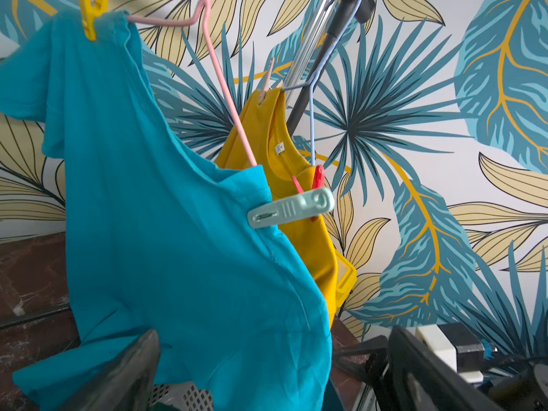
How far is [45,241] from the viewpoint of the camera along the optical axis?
0.501 meters

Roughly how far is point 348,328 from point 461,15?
840 millimetres

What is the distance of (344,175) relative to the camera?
2.328 feet

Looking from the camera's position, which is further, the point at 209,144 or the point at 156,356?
the point at 209,144

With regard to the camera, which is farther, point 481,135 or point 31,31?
point 481,135

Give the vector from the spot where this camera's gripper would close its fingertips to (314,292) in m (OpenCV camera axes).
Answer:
(0.027, 0.005, 0.060)

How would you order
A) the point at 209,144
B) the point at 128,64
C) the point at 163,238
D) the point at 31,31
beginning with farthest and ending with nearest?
the point at 209,144
the point at 31,31
the point at 163,238
the point at 128,64

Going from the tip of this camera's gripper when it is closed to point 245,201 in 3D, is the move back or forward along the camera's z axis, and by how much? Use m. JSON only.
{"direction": "forward", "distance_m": 0.073}

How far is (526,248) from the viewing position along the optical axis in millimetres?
490

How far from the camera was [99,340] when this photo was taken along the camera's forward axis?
15.45 inches

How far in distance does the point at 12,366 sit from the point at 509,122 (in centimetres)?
98.2

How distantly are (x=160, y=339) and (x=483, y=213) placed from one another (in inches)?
27.67

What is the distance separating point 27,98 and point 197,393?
1.547 ft

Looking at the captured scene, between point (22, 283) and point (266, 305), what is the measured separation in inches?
20.91

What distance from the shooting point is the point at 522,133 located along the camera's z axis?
0.468 meters

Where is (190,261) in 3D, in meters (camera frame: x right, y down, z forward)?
(-0.085, 0.054, 0.235)

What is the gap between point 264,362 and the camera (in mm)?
185

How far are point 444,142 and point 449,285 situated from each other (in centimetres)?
33.4

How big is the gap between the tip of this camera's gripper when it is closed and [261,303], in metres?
0.097

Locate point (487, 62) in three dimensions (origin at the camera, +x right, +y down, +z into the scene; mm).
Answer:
(451, -284, 485)

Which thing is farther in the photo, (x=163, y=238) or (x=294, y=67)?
(x=294, y=67)

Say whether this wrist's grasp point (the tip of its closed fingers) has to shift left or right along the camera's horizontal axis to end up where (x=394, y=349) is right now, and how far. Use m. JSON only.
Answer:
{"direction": "right", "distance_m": 0.047}

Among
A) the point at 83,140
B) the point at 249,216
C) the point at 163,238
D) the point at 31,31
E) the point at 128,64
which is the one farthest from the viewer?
the point at 31,31

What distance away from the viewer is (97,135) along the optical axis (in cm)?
27.2

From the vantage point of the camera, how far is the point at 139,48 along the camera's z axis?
0.213 metres

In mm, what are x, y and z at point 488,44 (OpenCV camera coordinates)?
(449, -316, 481)

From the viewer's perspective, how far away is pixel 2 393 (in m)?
0.330
